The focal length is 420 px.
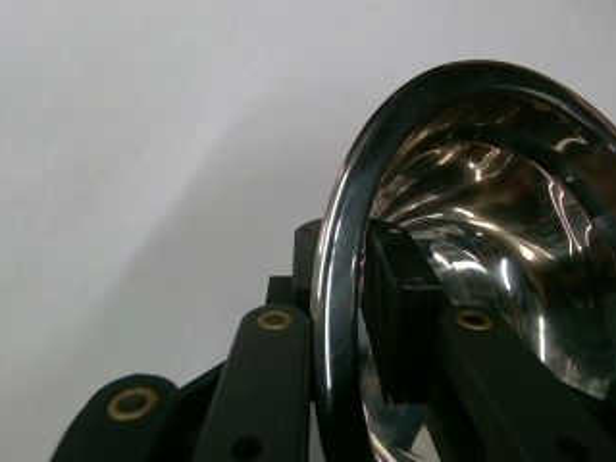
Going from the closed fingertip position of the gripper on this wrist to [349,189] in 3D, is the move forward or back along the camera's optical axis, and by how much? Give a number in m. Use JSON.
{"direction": "back", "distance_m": 0.028}

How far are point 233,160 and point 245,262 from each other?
3.6cm

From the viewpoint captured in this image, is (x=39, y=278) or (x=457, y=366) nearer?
(x=457, y=366)

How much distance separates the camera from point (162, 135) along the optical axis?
0.142 metres

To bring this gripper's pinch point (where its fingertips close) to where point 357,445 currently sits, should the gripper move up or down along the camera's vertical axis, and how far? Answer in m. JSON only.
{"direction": "down", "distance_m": 0.029}

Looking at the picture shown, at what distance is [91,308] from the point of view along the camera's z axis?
122 millimetres

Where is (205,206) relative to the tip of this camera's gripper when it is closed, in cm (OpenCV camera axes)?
(-4.5, -1.5, 2.5)

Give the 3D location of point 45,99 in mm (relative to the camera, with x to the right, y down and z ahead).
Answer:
(-86, -43, 137)

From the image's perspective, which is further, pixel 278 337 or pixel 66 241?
pixel 66 241

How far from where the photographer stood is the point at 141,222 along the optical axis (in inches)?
5.21

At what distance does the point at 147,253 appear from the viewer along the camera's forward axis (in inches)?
5.12

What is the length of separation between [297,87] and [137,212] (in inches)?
2.93

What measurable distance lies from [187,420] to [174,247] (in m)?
0.078

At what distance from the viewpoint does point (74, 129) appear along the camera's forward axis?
13.6 centimetres

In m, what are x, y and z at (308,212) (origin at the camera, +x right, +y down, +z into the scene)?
(0.000, -0.006, 0.145)

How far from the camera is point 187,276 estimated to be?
13.1cm

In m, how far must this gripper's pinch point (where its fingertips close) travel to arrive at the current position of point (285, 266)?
0.031

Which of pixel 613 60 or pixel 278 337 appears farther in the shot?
pixel 613 60

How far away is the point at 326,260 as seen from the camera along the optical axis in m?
0.080

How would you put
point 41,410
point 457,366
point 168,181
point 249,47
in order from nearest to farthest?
point 457,366, point 41,410, point 168,181, point 249,47

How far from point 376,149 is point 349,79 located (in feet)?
0.282

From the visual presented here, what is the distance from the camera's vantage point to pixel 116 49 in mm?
148

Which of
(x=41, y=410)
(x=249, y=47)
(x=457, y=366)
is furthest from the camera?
(x=249, y=47)

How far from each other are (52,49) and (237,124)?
6.7 cm

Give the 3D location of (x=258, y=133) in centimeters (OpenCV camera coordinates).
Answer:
(-1.8, -3.5, 15.0)

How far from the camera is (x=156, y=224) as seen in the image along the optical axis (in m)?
0.133
